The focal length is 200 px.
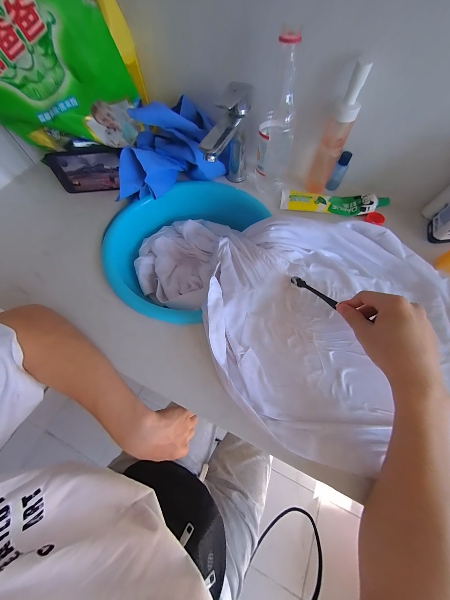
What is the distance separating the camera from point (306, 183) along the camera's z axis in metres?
0.45

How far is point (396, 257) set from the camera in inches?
13.60

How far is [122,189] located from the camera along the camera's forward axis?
0.41 meters

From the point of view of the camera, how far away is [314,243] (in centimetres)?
37.0

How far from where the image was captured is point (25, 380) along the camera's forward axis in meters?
0.25

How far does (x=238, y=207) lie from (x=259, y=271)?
0.748 ft

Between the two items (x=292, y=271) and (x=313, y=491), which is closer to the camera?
(x=292, y=271)

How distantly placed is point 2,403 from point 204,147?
437 millimetres

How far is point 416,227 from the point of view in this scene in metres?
0.44

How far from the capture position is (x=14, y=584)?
15.7cm

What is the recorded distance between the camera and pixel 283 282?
35.2 centimetres

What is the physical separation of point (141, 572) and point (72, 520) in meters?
0.11

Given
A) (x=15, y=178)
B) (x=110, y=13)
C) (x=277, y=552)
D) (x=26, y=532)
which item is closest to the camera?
(x=26, y=532)

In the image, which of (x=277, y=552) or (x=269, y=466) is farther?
(x=277, y=552)

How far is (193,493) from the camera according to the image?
1.336ft

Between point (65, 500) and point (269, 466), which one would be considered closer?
point (65, 500)

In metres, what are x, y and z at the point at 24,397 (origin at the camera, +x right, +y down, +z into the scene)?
(-0.251, 0.122, 0.253)

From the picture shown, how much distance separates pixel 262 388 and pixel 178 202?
0.44m

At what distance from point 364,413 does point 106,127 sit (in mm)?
667

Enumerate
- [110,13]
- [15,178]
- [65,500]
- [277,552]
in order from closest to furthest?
[65,500] < [110,13] < [15,178] < [277,552]

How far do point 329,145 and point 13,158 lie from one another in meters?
0.70

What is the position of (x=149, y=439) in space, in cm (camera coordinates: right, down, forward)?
(-10.1, 18.8, 27.2)

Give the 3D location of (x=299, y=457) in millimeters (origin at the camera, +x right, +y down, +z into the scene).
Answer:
(93, 197, 253)
